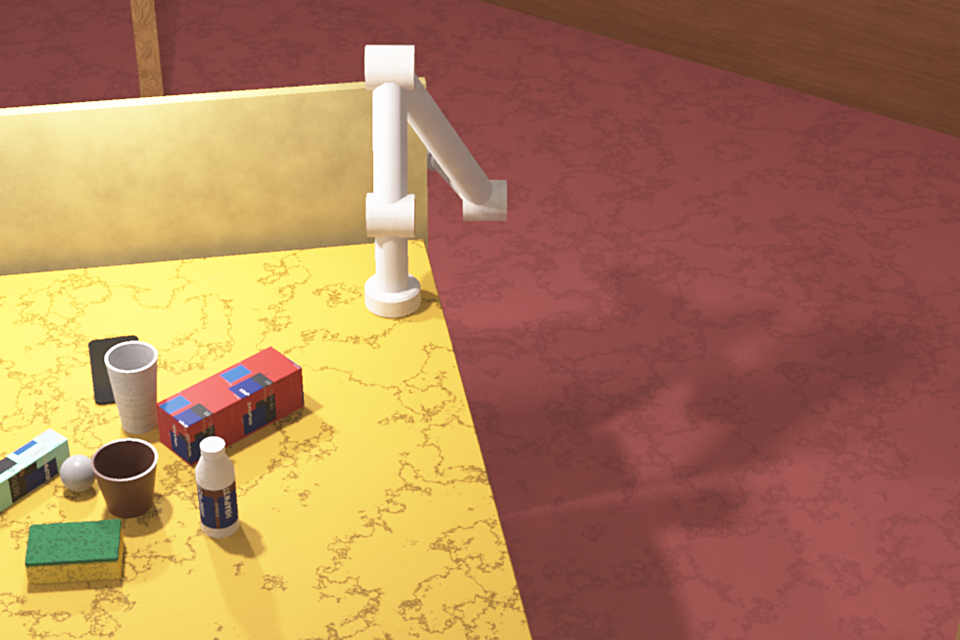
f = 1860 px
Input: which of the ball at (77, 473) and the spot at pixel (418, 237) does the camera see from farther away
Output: The spot at pixel (418, 237)
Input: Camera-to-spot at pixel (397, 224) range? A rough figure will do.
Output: Approximately 271 cm
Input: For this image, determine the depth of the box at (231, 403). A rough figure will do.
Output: Approximately 252 cm
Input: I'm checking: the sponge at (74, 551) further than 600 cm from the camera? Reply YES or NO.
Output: NO
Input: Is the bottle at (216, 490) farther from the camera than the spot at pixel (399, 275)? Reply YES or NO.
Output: NO
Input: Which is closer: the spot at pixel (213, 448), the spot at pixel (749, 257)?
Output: The spot at pixel (213, 448)
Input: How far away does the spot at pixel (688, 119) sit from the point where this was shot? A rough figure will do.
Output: Approximately 460 cm
